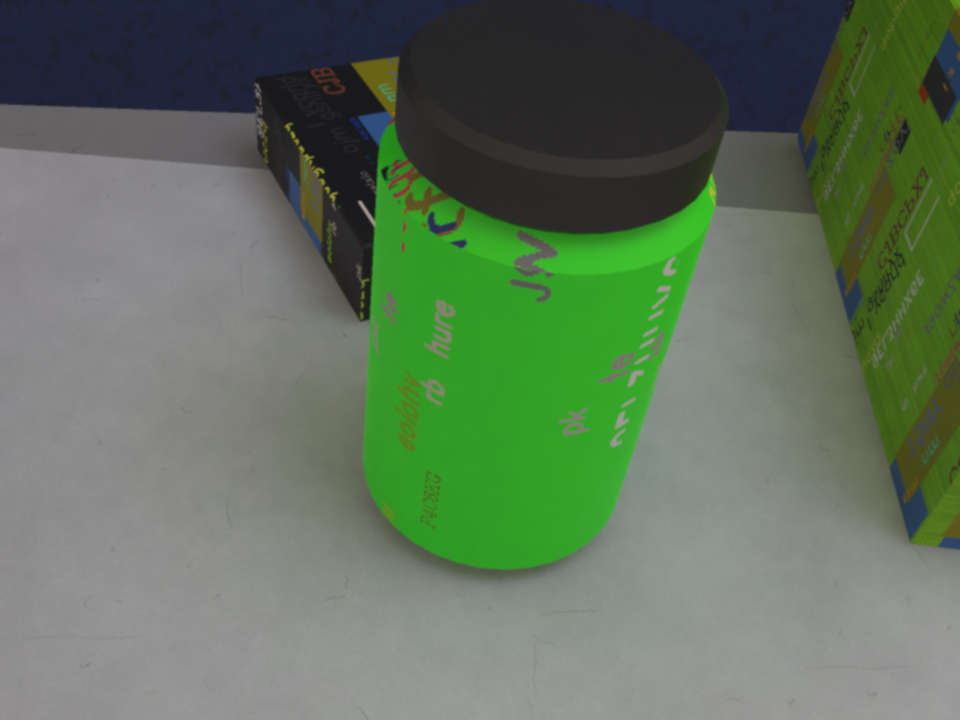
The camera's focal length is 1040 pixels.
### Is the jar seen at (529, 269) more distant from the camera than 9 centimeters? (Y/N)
Y.

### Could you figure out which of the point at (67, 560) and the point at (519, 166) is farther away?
The point at (67, 560).

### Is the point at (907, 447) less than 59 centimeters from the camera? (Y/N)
Y.

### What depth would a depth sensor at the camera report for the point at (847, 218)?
About 33.4 centimeters.

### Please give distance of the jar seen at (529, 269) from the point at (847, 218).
About 19.6 centimeters.

